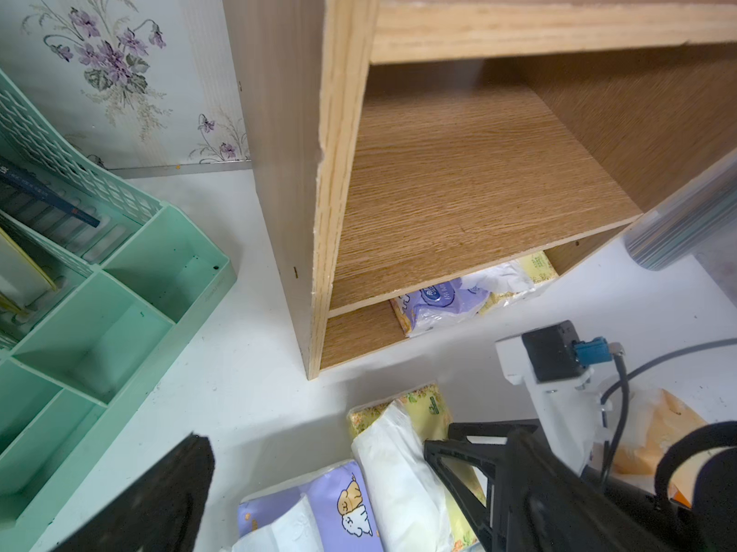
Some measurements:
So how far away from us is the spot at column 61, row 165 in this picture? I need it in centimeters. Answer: The spot at column 61, row 165 sits about 34.9 cm away.
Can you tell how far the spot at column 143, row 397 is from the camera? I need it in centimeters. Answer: I'd say 29.7 cm.
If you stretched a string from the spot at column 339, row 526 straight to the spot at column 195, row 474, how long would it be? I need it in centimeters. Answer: I get 19.9 cm.
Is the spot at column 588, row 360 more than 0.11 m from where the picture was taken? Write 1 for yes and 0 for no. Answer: 1
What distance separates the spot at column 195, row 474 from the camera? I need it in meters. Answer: Somewhere near 0.086 m.
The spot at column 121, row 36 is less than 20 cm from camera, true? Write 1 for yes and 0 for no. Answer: 0
